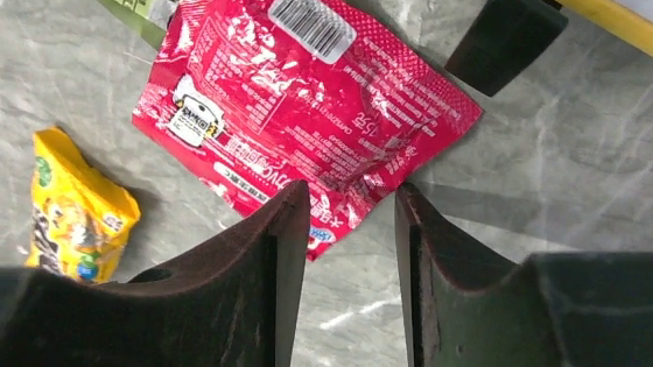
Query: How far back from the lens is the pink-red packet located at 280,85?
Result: 0.124 metres
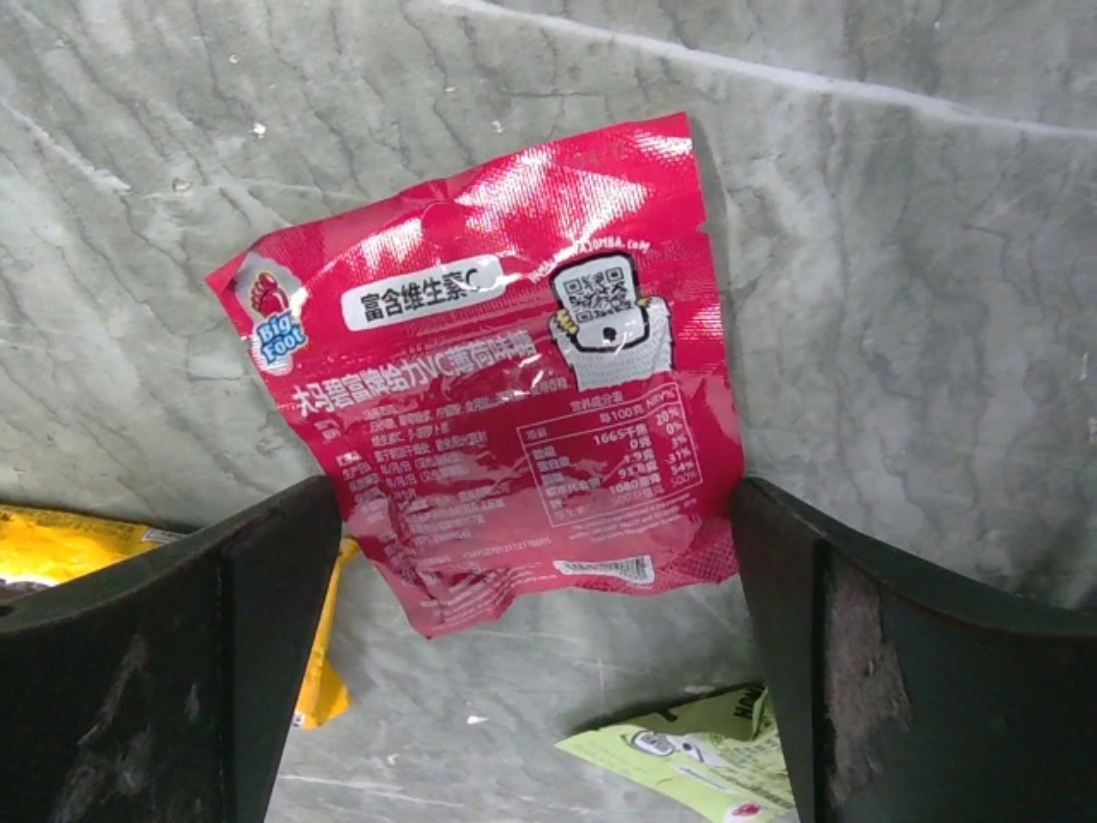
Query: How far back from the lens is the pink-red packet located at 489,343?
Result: 0.121 metres
